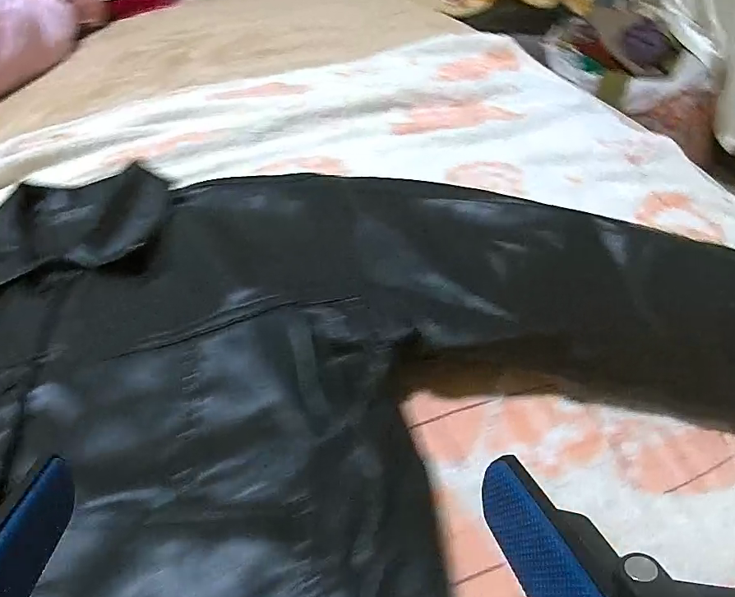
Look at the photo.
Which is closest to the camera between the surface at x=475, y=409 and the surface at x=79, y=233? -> The surface at x=475, y=409
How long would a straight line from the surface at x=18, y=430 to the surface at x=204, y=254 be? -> 16.8 cm
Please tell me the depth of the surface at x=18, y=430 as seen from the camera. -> 22.8 cm
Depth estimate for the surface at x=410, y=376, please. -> 25.8 cm
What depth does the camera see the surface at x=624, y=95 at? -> 121.9 cm
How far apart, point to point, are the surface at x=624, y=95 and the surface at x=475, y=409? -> 135.1 cm
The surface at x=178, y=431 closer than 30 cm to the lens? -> Yes
